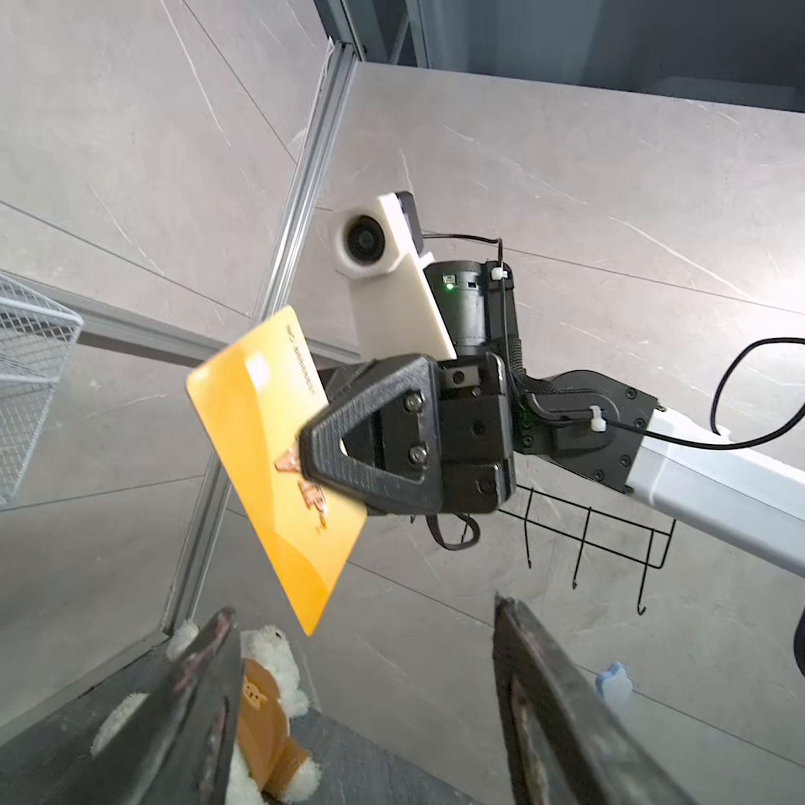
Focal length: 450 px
How far in front of the end effector tip, along its axis, is the gold credit card at (258, 395)? -> ~5.7 centimetres
Which direction, left or right, aligns the end effector with the gold credit card at (258, 395)? -> Left
